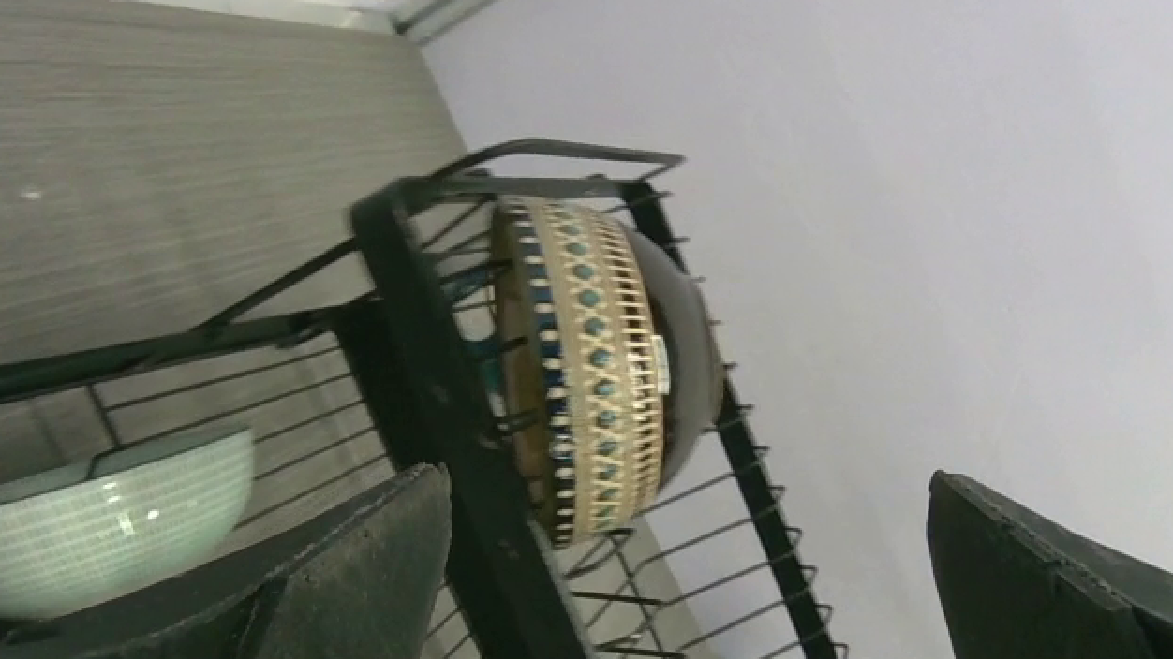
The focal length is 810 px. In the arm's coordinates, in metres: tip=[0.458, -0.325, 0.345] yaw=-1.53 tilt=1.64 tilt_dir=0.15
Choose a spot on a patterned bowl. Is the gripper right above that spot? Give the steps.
Patterned bowl: pixel (60, 540)
Spot straight below the gripper: left of the picture
Gap right in the picture ≈ -0.023 m (measured parallel to the ground, though from here the point appears right of the landing spot)
Gap up in the picture ≈ 0.056 m
Picture right, in the arm's axes = (cos(yaw), sin(yaw)) = (cos(-1.53), sin(-1.53)) = (0.041, -0.999)
Picture up, in the arm's axes = (-sin(yaw), cos(yaw)) = (0.999, 0.041)
Move = gap right * picture right + gap up * picture up = -0.023 * (0.041, -0.999) + 0.056 * (0.999, 0.041) = (0.055, 0.025) m
New position = tip + move = (0.458, -0.325) + (0.055, 0.025) = (0.513, -0.300) m
Distance to move = sqrt(0.055^2 + 0.025^2) = 0.060 m
Lined up (within 0.02 m)? 0.060 >= 0.02, so no
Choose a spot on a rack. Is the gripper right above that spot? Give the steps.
Rack: pixel (579, 635)
Spot straight below the gripper: left of the picture
Gap right in the picture ≈ 0.065 m
Gap up in the picture ≈ 0.022 m
Picture right, in the arm's axes = (cos(yaw), sin(yaw)) = (cos(-1.53), sin(-1.53)) = (0.041, -0.999)
Picture up, in the arm's axes = (-sin(yaw), cos(yaw)) = (0.999, 0.041)
Move = gap right * picture right + gap up * picture up = 0.065 * (0.041, -0.999) + 0.022 * (0.999, 0.041) = (0.025, -0.064) m
New position = tip + move = (0.458, -0.325) + (0.025, -0.064) = (0.483, -0.389) m
Distance to move = sqrt(0.025^2 + (-0.064)^2) = 0.069 m
Lined up (within 0.02 m)? 0.069 >= 0.02, so no
